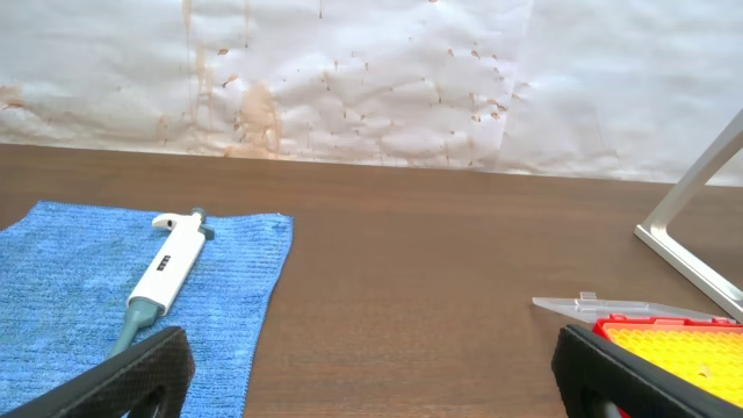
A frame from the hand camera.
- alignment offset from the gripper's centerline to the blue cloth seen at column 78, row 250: left: 0.299 metres, down: 0.127 metres
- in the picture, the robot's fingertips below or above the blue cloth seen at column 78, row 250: below
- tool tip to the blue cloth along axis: 0.225 metres
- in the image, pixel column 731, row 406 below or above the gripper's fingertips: below
